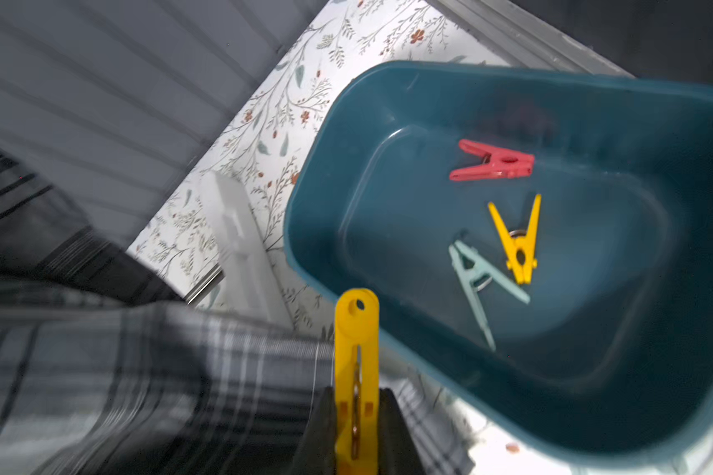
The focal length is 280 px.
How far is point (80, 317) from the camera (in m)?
0.13
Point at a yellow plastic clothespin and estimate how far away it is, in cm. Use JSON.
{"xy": [357, 343], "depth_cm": 8.3}
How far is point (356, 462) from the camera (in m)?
0.07
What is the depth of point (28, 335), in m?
0.12
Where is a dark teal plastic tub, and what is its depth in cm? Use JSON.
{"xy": [688, 261], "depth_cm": 14.6}
